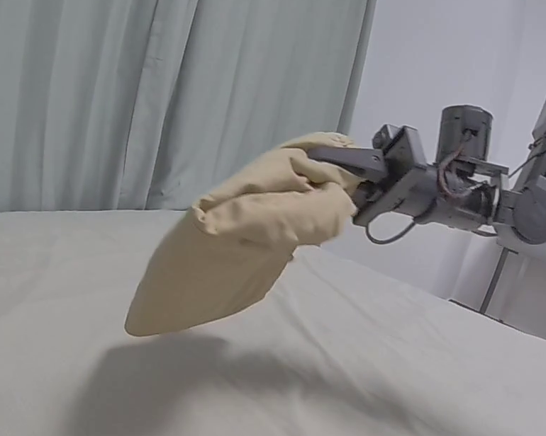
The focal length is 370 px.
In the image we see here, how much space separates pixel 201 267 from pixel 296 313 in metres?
0.47

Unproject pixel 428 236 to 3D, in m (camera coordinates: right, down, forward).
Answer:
(0.978, 0.086, 2.275)

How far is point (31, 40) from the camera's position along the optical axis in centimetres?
93.3

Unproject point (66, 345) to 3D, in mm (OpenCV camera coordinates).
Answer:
(-253, 149, 387)

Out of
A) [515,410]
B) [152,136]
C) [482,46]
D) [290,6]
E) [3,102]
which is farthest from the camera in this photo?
[482,46]

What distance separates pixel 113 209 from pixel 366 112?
63.94 inches

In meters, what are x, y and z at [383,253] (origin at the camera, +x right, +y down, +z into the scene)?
(0.706, 0.205, 2.324)

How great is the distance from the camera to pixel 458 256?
7.782 ft

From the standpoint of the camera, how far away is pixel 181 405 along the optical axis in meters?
0.34

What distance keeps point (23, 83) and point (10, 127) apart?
0.457ft

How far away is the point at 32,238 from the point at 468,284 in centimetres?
257.8

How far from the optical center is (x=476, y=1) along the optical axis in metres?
2.02

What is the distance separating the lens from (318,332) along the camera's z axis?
0.61 m

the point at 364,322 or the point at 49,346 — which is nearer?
the point at 49,346

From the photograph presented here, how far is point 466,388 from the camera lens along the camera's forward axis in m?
0.55

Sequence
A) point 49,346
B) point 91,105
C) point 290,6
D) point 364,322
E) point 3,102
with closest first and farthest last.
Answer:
point 49,346, point 364,322, point 3,102, point 91,105, point 290,6

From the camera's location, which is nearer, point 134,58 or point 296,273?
point 296,273

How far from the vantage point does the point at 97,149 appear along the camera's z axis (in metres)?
1.24

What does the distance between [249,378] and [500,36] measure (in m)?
2.48

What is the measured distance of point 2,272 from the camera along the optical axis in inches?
21.15

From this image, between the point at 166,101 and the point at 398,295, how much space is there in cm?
102.7

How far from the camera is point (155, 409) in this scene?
325 millimetres

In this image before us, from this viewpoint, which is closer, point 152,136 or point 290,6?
point 152,136
